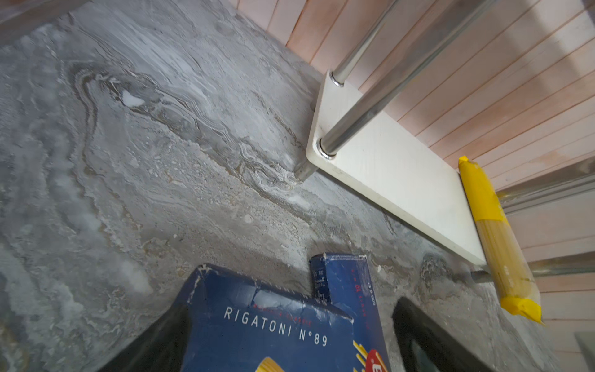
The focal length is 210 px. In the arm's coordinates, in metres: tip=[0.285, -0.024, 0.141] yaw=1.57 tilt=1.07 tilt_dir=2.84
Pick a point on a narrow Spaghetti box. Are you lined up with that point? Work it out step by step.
Narrow Spaghetti box: pixel (341, 278)
Where the gripper would land, going straight down: (244, 316)
Offset right in the picture ~ 0.118 m
Offset up in the picture ~ 0.036 m
Picture right, in the arm's axes = (cos(yaw), sin(yaw)) = (cos(1.57), sin(1.57)) = (0.001, 1.000)
Picture up, in the arm's axes = (-sin(yaw), cos(yaw)) = (-1.000, 0.001)
Move = offset right * picture right + offset up * picture up = 0.118 * (0.001, 1.000) + 0.036 * (-1.000, 0.001) = (-0.036, 0.118) m
Goal = tip + move = (0.285, -0.024) + (-0.036, 0.118) = (0.249, 0.094) m
Distance to move = sqrt((-0.036)**2 + 0.118**2) = 0.123 m
Lined up (within 0.02 m)? 0.123 >= 0.02, so no
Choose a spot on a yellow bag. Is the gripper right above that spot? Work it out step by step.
Yellow bag: pixel (517, 290)
Where the gripper would land, going straight down: (244, 316)
Offset right in the picture ~ 0.436 m
Offset up in the picture ~ 0.036 m
Picture right, in the arm's axes = (cos(yaw), sin(yaw)) = (cos(1.57), sin(1.57)) = (0.001, 1.000)
Picture up, in the arm's axes = (-sin(yaw), cos(yaw)) = (-1.000, 0.001)
Move = offset right * picture right + offset up * picture up = 0.436 * (0.001, 1.000) + 0.036 * (-1.000, 0.001) = (-0.036, 0.436) m
Goal = tip + move = (0.285, -0.024) + (-0.036, 0.436) = (0.249, 0.412) m
Distance to move = sqrt((-0.036)**2 + 0.436**2) = 0.437 m
Lined up (within 0.02 m)? 0.437 >= 0.02, so no
